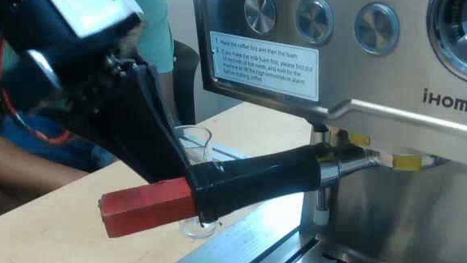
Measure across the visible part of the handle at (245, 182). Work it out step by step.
Actual span ≈ 7.3 cm
Opposite edges: (194, 195), (318, 164)
Apparent span = √((318 − 194)² + (195 − 164)²) = 128 px
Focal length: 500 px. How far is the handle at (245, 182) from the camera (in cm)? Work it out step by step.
Depth = focal length × actual span / apparent span = 500 × 7.3 / 128 = 28.5 cm
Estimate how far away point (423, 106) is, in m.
0.205
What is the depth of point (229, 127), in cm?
77.4
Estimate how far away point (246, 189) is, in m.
0.267
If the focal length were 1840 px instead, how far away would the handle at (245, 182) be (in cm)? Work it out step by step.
Depth = focal length × actual span / apparent span = 1840 × 7.3 / 128 = 104.9 cm
